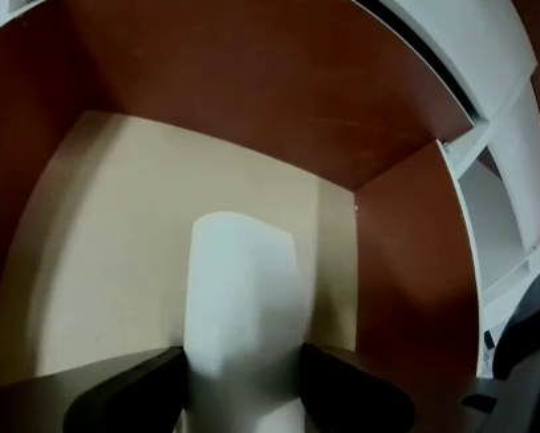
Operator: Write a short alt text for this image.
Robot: A gripper's view of a smooth white object in front of a brown-sided, box-like space.
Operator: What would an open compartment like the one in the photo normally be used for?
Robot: Storing things
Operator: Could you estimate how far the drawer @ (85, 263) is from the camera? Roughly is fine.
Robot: ~9 cm
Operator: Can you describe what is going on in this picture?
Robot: A long, pale object with a rounded end sits between two dark gripper fingers, over an open compartment with reddish-brown sides and a beige base. Apart from that object, the compartment looks empty. White shelf-like structures are visible on the right.
